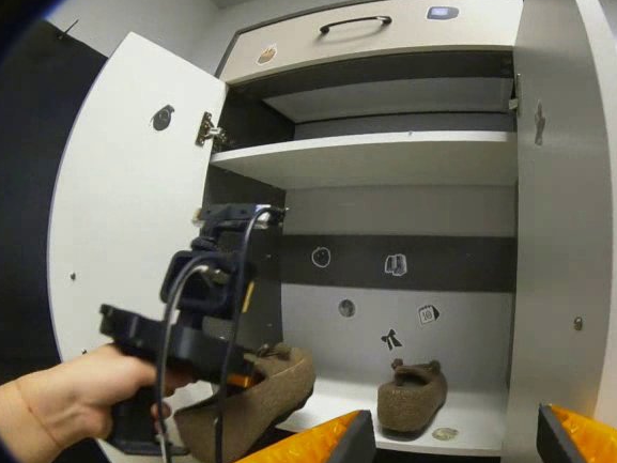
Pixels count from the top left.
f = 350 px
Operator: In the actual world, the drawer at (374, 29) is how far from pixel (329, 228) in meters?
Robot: 0.478 m
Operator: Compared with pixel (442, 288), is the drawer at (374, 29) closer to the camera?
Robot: yes
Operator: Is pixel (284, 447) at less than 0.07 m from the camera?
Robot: no
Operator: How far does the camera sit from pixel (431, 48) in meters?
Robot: 0.410 m
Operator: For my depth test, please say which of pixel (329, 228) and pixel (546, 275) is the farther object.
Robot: pixel (329, 228)
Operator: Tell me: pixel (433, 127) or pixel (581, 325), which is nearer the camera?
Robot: pixel (581, 325)
